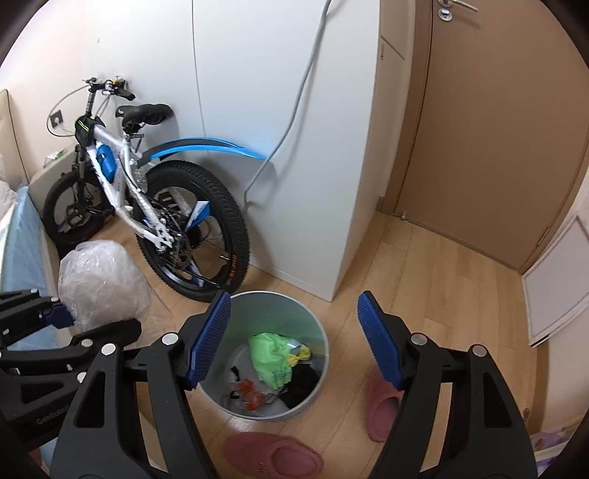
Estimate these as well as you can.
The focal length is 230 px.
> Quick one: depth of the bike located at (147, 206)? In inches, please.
19.9in.
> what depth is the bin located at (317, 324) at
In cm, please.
34.6cm.
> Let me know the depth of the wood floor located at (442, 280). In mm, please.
731mm.
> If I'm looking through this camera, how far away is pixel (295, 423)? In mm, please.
428mm.
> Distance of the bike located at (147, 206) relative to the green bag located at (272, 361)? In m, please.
0.513m.
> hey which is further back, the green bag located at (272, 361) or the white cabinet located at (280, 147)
The green bag.
